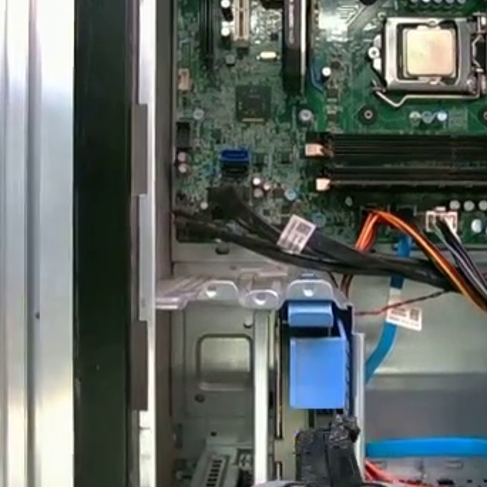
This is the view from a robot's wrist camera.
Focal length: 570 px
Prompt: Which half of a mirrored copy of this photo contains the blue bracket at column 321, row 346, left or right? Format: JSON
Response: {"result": "left"}

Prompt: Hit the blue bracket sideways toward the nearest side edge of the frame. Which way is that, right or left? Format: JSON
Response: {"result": "right"}

